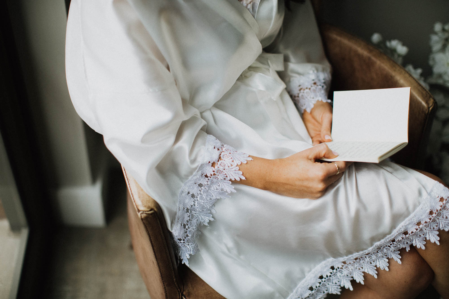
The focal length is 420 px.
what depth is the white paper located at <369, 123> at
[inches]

24.6 in

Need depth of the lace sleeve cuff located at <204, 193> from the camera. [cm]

58.3 cm

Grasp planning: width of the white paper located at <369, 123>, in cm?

11.1 cm

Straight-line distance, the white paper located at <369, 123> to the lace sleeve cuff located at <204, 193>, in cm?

26.3 cm

